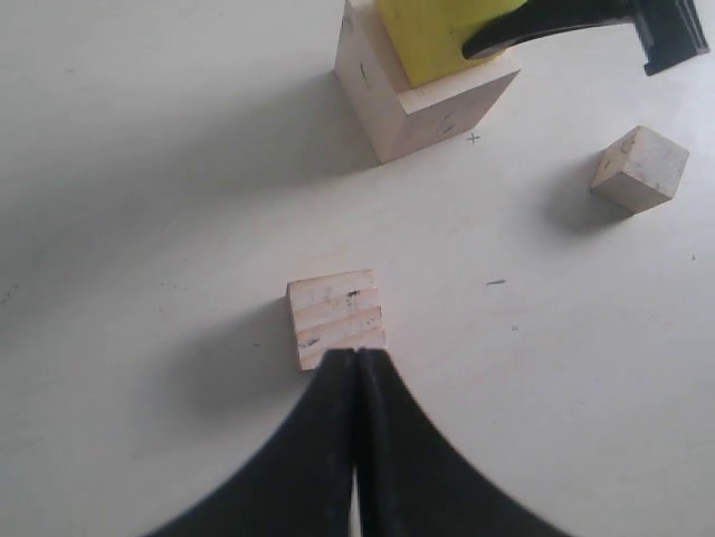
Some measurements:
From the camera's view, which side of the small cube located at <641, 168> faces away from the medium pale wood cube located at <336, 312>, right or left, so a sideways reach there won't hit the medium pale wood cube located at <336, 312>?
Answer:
right
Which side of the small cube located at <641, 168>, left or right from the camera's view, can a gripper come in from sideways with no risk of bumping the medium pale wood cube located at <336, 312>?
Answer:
right
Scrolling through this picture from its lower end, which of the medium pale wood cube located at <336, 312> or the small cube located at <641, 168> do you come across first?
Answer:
the medium pale wood cube
